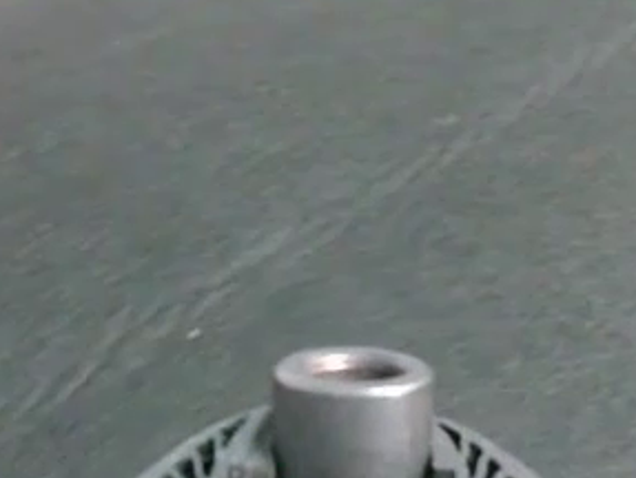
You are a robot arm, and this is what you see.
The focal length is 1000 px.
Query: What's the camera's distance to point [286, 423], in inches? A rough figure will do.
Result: 5 in
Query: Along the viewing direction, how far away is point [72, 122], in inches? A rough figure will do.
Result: 15 in
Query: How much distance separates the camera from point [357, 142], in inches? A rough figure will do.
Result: 15 in
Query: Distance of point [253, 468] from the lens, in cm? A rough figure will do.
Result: 12 cm
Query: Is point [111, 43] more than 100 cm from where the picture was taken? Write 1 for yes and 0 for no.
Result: 0
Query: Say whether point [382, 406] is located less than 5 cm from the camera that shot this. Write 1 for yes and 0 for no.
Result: 0
